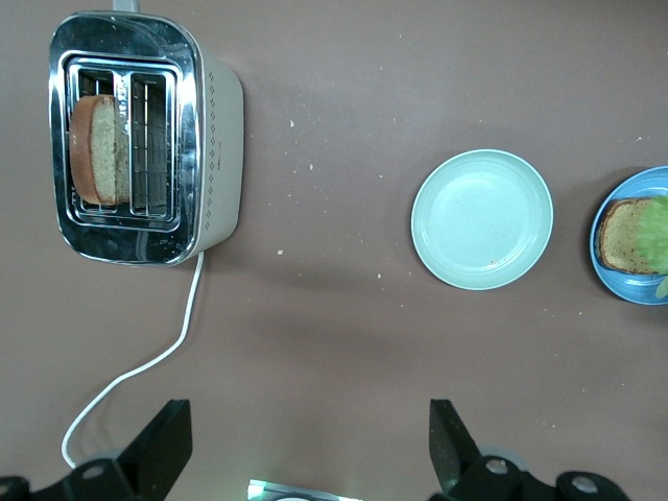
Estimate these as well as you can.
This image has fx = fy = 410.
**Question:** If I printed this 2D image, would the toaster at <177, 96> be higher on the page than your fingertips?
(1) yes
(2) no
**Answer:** 1

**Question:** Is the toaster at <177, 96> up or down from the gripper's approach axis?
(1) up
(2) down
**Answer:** 1

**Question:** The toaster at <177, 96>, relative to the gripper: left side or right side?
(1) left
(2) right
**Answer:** 1

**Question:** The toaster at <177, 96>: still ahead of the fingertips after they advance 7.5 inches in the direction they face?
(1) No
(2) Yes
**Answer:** 2

